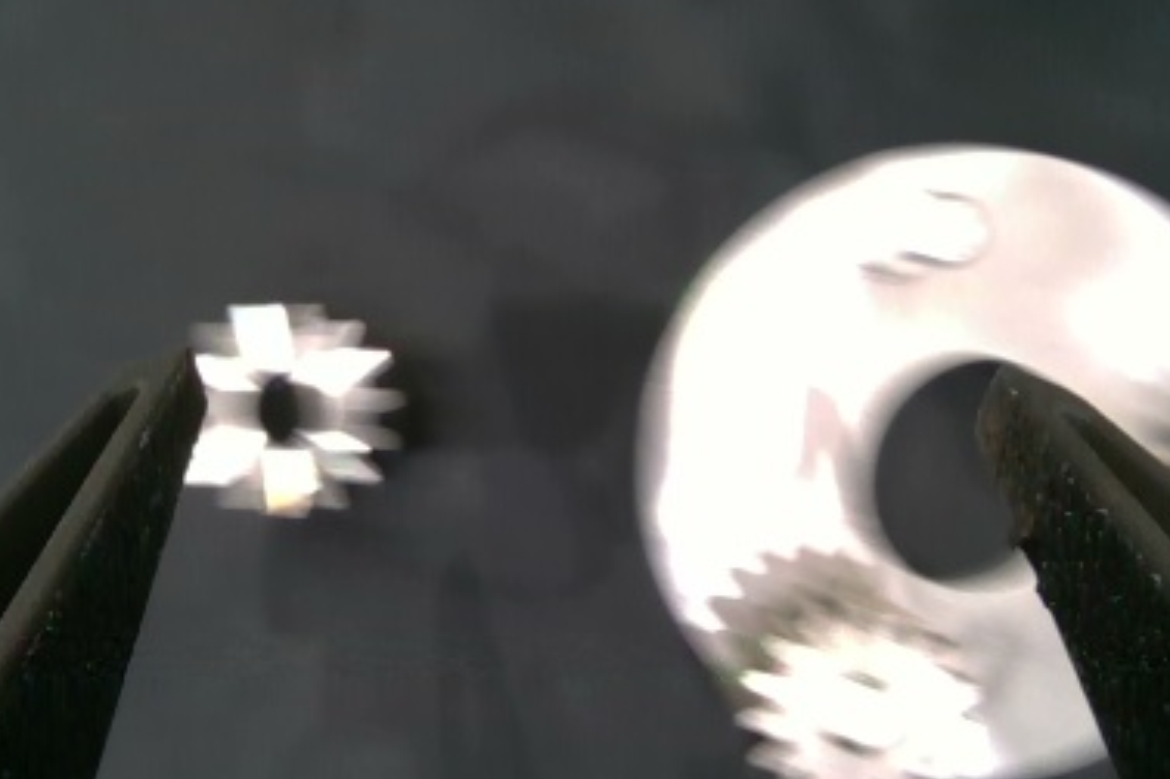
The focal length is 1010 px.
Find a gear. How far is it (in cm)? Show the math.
Position in the image: (293, 436)
Edges: (289, 516), (303, 306)
Span in the image = sqrt((303 - 289)^2 + (516 - 306)^2) = 210 px
True span: about 4.1 cm
Distance from the camera = focal length * true span / span in the image = 1010 * 4.1 / 210 = 19.7 cm
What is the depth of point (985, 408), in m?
0.125
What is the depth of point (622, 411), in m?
0.218
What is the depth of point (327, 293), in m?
0.215
